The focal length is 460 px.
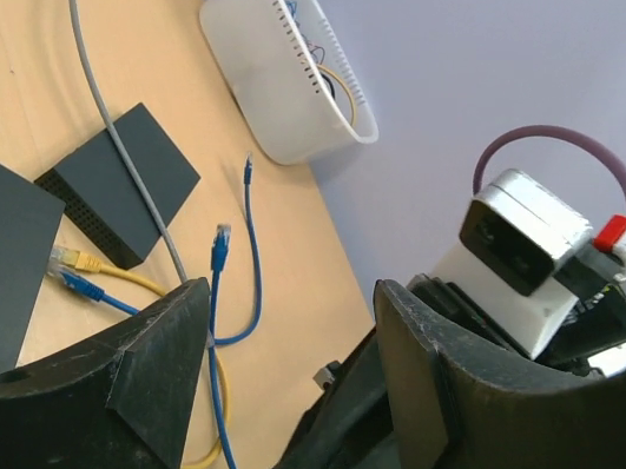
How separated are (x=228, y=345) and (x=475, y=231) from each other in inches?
13.02

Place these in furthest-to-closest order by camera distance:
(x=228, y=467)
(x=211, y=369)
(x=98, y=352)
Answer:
1. (x=211, y=369)
2. (x=228, y=467)
3. (x=98, y=352)

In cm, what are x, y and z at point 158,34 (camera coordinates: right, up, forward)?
(-20.1, 26.1, 59.8)

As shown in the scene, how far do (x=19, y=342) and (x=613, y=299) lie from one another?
325mm

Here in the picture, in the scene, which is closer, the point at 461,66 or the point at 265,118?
the point at 265,118

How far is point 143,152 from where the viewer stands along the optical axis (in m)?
0.43

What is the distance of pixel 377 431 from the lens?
7.65 inches

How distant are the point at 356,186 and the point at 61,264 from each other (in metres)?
0.65

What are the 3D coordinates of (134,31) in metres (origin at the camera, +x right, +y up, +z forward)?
(-0.214, 0.244, 0.549)

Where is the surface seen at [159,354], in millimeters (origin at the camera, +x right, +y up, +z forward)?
(-33, -26, 99)

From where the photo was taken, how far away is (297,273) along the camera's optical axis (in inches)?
26.37

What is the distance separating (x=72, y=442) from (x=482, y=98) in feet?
2.83

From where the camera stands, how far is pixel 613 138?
0.73m

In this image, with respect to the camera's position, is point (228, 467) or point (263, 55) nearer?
point (228, 467)

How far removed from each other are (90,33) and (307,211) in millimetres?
430

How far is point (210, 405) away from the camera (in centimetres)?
41.4

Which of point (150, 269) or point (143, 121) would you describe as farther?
point (143, 121)

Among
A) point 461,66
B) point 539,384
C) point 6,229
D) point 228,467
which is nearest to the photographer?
point 539,384

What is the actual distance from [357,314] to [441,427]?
75.0 centimetres

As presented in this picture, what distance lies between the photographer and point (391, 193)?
2.895ft

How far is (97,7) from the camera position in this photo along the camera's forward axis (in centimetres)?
50.2

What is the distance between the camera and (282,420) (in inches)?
19.58

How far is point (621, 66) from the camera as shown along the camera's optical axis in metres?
0.73
